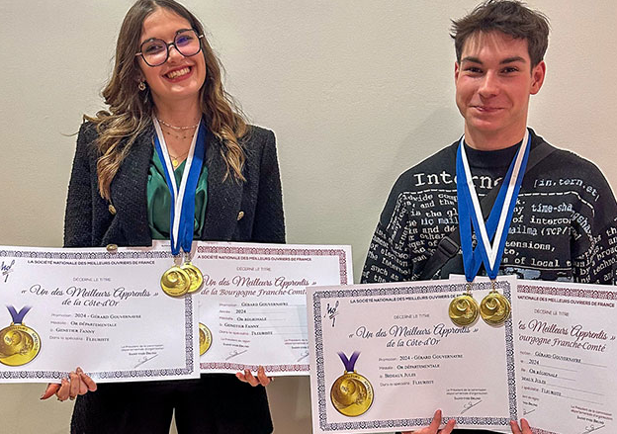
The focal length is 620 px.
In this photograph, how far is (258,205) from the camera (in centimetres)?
156

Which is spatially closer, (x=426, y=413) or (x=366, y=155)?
(x=426, y=413)

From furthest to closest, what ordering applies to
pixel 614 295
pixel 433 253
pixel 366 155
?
1. pixel 366 155
2. pixel 433 253
3. pixel 614 295

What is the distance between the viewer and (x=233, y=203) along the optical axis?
57.6 inches

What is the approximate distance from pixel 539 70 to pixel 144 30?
913mm

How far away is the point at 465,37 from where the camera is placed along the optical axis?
1399 millimetres

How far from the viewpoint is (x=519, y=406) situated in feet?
4.14

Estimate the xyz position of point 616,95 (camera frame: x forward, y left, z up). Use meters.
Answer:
(1.81, -0.90, 0.36)

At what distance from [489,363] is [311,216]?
2.62 feet

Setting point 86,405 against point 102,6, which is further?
point 102,6

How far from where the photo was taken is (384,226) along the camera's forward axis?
4.99 feet

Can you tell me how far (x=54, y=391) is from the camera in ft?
4.54

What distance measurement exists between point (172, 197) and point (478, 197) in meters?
0.69

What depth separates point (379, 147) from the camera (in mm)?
1884

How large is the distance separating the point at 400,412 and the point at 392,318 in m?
0.20

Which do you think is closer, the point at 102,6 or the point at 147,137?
the point at 147,137

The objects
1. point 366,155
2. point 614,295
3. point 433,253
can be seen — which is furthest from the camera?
point 366,155

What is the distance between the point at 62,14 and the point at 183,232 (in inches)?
37.0

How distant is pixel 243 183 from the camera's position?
4.90ft

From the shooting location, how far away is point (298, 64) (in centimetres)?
188

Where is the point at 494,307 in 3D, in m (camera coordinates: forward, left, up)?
(1.26, -0.38, -0.19)

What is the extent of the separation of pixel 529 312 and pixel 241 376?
628mm

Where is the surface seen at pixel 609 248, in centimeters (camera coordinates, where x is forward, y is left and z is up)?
(135, -66, -7)
